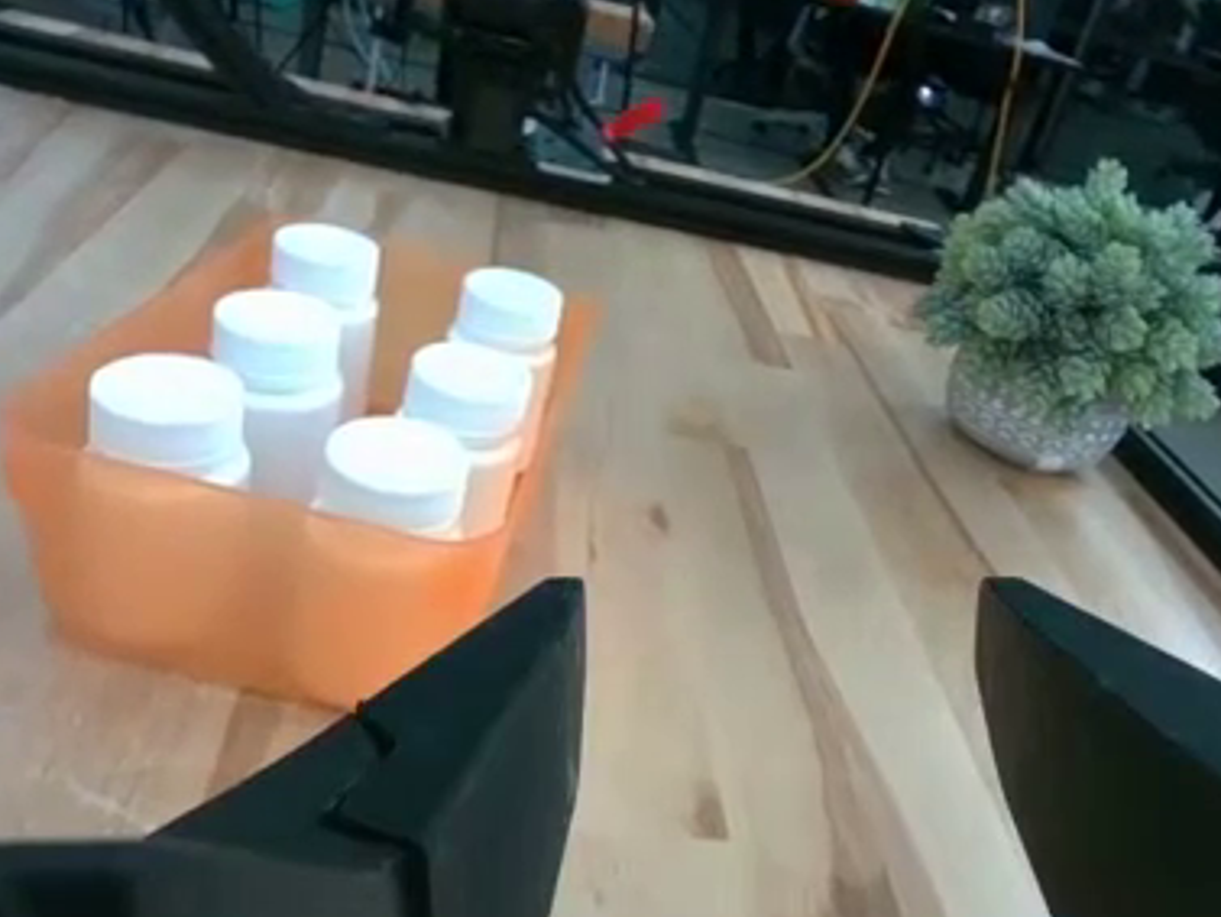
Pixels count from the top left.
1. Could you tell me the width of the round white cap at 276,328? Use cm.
3.4
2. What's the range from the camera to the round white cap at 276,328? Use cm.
31.0
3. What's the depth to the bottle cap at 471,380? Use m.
0.311
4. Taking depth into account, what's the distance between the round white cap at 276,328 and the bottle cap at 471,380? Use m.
0.059
